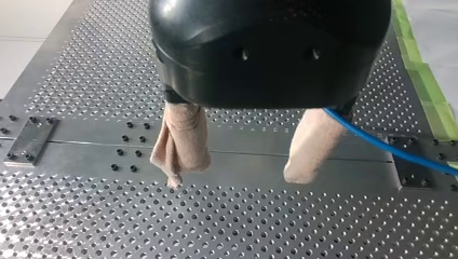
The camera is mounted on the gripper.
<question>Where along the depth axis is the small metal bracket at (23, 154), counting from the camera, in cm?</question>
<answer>53.3 cm</answer>
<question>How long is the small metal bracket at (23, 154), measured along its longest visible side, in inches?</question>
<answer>3.8 in</answer>
